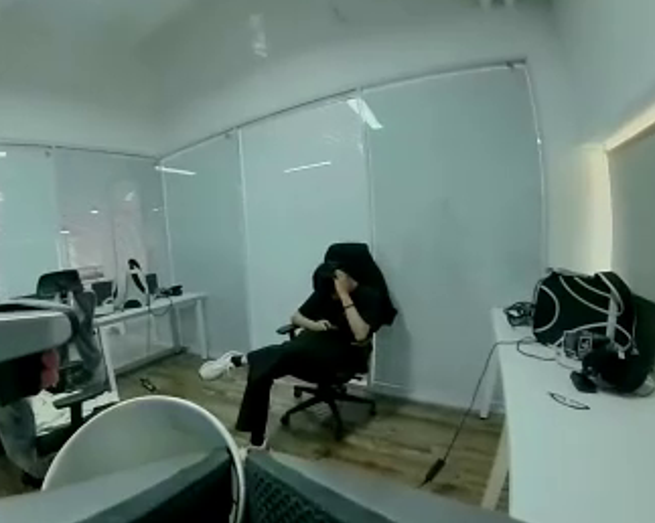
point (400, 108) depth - 7ft
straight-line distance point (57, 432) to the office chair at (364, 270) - 7ft
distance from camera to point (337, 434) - 6ft
